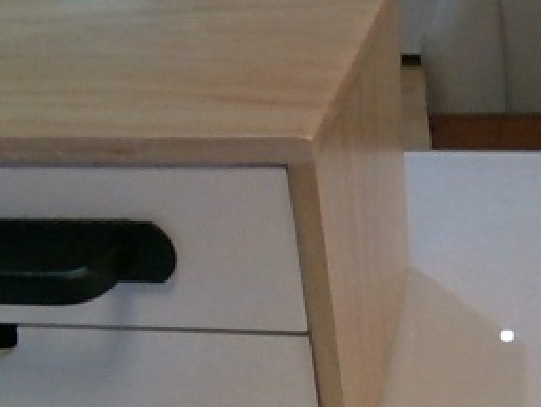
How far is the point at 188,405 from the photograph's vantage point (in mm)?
408

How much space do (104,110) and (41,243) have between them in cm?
6.2

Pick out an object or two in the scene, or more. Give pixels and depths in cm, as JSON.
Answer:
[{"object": "drawer", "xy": [219, 230], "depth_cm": 35.6}]

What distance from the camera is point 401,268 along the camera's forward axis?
0.60m

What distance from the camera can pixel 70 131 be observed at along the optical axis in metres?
0.36

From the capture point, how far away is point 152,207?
0.36 metres

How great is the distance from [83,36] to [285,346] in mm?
225

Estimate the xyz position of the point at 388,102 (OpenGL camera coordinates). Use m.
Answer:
(0.074, 0.063, -0.528)

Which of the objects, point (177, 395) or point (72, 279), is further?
point (177, 395)

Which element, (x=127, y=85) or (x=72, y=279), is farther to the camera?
(x=127, y=85)

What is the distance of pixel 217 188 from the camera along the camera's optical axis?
34.8cm

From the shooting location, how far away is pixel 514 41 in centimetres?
118.4

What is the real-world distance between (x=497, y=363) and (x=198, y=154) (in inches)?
11.61

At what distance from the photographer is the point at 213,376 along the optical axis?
395 mm

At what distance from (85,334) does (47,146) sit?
91 millimetres

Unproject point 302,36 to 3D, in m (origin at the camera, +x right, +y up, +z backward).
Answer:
(0.018, 0.088, -0.460)

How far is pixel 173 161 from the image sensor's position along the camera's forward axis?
13.72 inches
